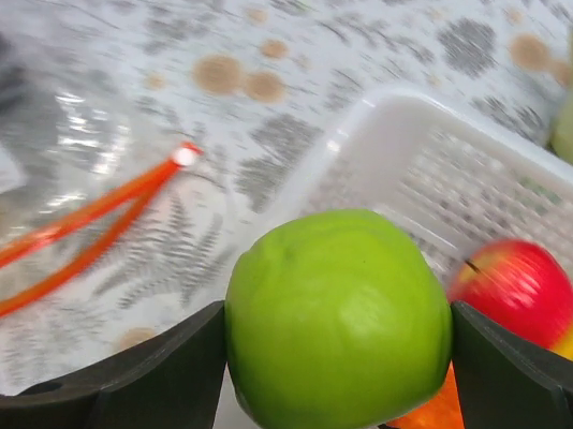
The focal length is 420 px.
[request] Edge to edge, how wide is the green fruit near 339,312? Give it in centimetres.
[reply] 6.8 centimetres
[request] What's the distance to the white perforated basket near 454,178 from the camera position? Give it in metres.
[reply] 0.290 metres
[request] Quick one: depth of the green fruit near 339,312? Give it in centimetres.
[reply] 11.1 centimetres
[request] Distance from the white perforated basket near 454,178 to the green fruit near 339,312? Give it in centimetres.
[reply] 20.7 centimetres
